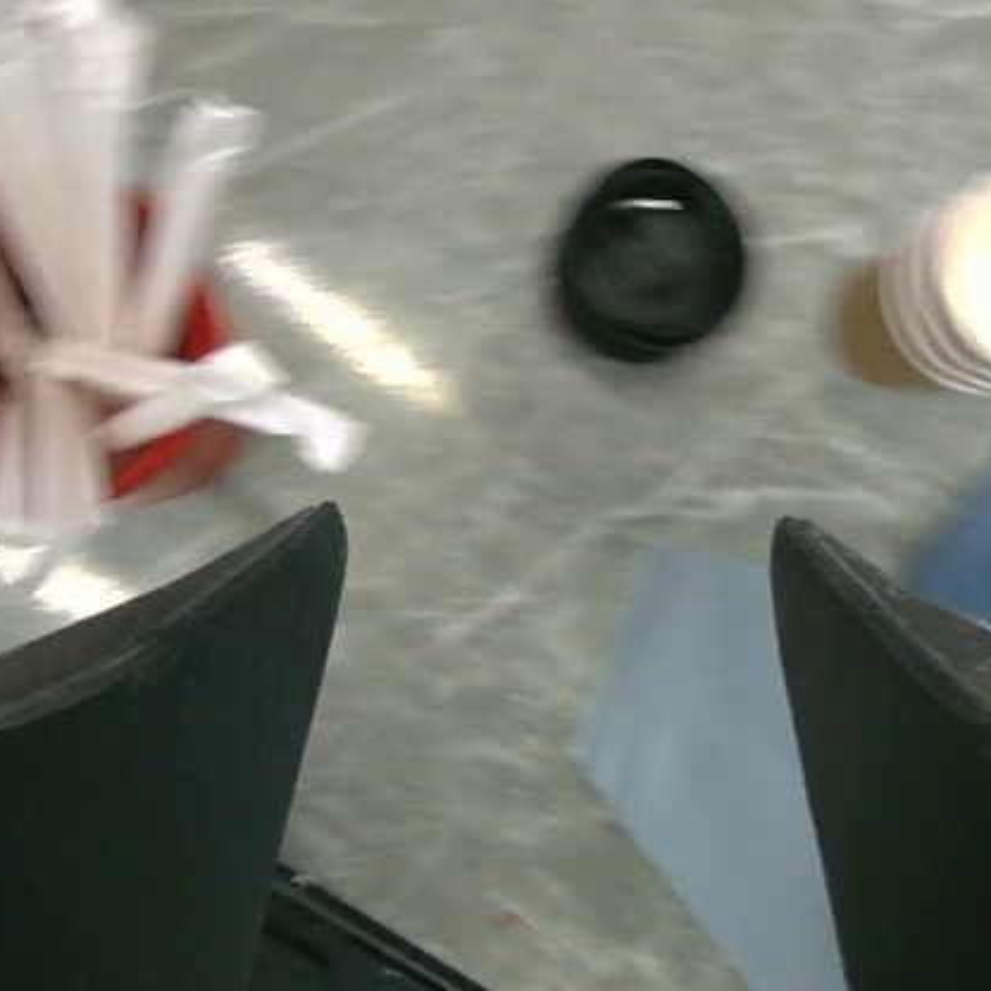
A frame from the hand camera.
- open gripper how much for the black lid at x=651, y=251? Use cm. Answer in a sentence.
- The black lid at x=651, y=251 is roughly 8.2 centimetres across.
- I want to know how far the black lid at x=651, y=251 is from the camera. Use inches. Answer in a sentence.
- Measured from the camera, the black lid at x=651, y=251 is 17.2 inches away.
